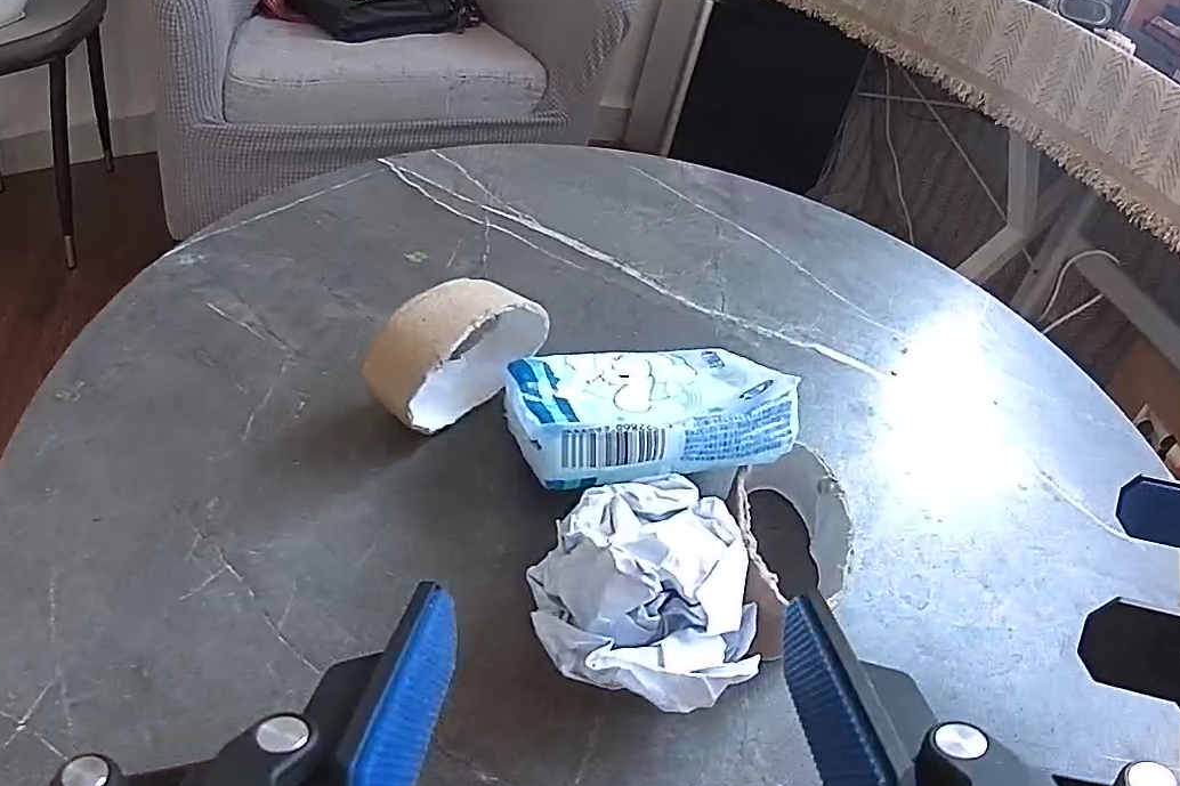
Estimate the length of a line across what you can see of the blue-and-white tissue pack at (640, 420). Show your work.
True span ≈ 7.9 cm
Edges: (506, 420), (800, 420)
Span in the image = 800 − 506 = 294 px
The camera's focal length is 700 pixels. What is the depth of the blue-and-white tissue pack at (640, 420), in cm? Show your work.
Depth = focal length × true span / span in the image = 700 × 7.9 / 294 = 18.8 cm
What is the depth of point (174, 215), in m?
0.869
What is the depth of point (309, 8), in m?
0.947
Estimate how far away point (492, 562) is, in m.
0.171
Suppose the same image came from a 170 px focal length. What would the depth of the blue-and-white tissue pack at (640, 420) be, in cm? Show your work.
Depth = focal length × true span / span in the image = 170 × 7.9 / 294 = 4.6 cm
